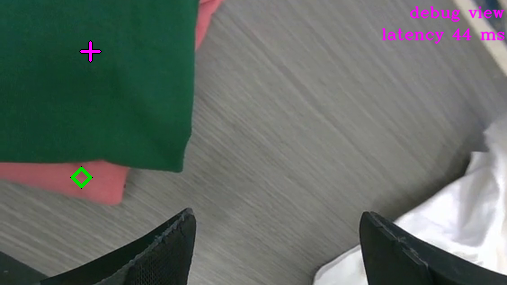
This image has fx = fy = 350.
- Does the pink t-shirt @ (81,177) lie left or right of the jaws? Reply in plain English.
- My answer: left.
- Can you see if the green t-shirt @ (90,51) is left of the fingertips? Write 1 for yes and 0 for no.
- 1
